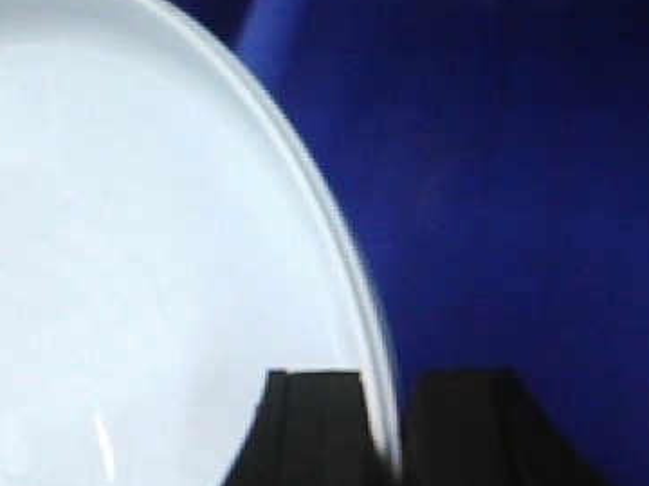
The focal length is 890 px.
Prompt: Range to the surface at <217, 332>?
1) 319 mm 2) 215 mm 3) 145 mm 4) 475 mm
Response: 3

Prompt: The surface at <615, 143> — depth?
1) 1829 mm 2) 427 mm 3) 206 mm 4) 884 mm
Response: 2

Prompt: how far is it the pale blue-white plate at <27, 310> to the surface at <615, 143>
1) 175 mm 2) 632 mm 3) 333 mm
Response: 3

